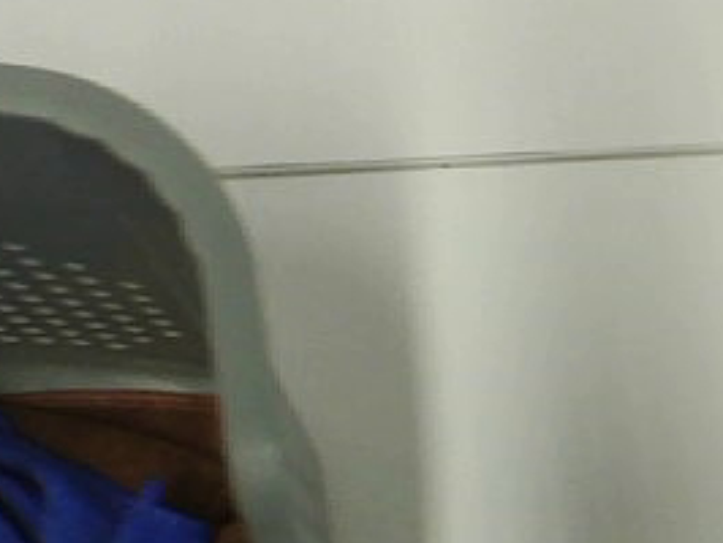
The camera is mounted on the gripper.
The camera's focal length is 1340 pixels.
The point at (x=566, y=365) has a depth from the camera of 16 in.
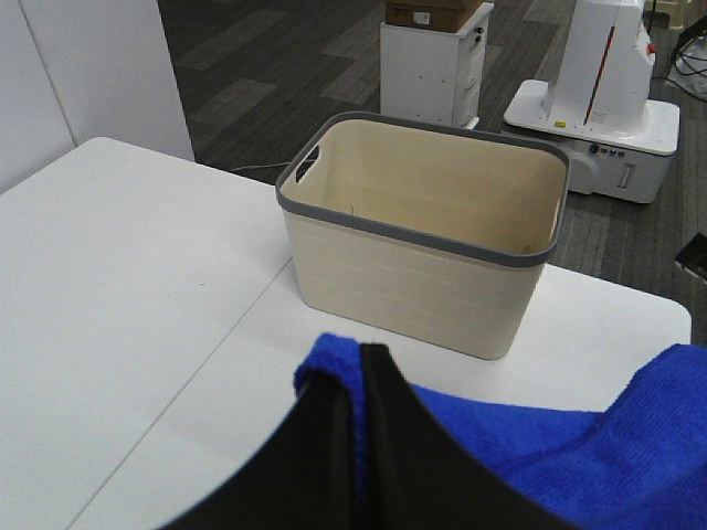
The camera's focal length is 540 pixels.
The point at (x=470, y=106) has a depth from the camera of 99 in.
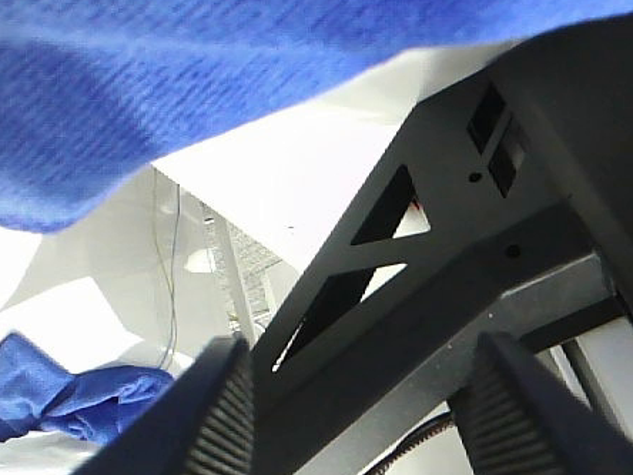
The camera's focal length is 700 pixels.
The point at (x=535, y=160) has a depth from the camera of 13 in.
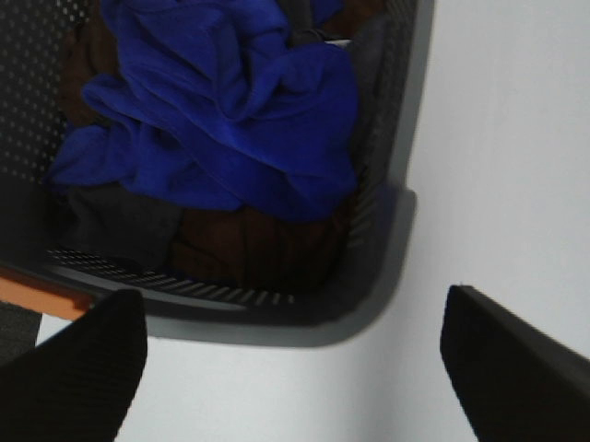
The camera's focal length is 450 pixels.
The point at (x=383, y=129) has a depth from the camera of 13 in.
